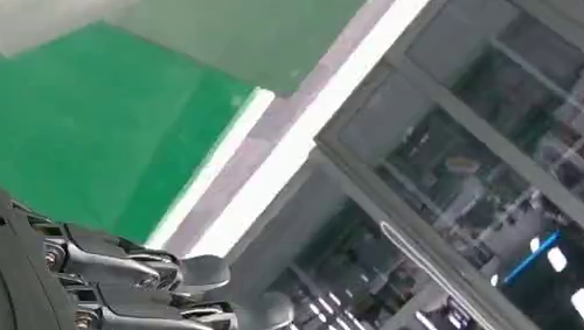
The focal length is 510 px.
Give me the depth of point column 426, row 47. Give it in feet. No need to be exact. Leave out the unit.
8
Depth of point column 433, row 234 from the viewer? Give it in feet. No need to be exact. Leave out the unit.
8
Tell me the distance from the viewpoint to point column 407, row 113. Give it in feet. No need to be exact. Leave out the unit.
8
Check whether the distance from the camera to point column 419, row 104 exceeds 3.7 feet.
yes
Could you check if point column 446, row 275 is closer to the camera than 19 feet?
yes
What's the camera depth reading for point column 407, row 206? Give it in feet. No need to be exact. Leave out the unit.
8
